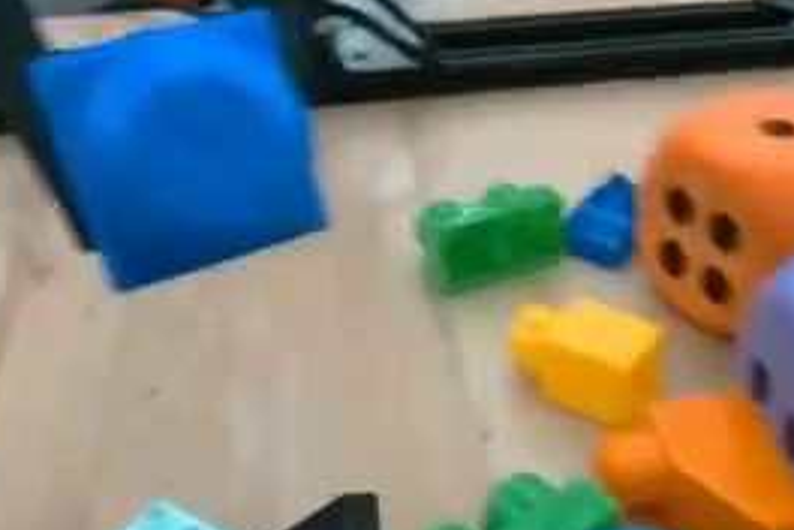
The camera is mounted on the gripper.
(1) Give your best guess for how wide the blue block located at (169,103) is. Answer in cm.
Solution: roughly 2.8 centimetres
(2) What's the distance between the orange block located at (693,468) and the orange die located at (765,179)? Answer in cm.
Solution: roughly 12.2 centimetres
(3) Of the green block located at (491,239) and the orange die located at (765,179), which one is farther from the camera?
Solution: the green block
